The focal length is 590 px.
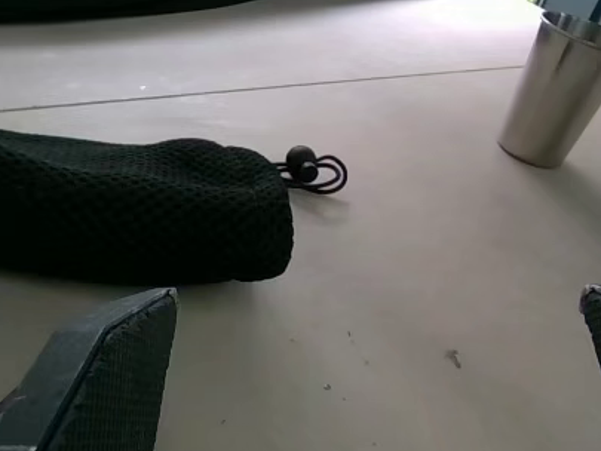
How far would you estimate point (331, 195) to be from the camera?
0.268m

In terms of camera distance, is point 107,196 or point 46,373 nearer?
point 46,373

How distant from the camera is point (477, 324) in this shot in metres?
0.215

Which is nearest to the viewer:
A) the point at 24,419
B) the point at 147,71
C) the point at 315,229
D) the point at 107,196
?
the point at 24,419

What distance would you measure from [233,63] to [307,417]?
0.264 metres

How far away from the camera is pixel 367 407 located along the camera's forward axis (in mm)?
173

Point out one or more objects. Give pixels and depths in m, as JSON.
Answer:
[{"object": "pouch", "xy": [71, 199], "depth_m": 0.179}]

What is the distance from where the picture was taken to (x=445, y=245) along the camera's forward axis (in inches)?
10.05

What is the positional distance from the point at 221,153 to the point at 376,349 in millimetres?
90

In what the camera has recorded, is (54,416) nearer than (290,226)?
Yes

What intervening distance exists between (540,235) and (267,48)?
0.227m

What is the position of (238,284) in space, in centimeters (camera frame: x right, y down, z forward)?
(-2.2, 2.1, 20.8)

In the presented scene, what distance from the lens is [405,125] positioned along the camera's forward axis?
355 millimetres

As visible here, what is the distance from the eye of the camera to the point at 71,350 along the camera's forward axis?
0.073 metres

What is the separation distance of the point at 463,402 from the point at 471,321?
0.139 ft

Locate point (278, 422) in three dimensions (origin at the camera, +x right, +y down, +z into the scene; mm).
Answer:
(-6, 55, 162)

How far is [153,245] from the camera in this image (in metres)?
0.183

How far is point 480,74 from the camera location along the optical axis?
1.504ft
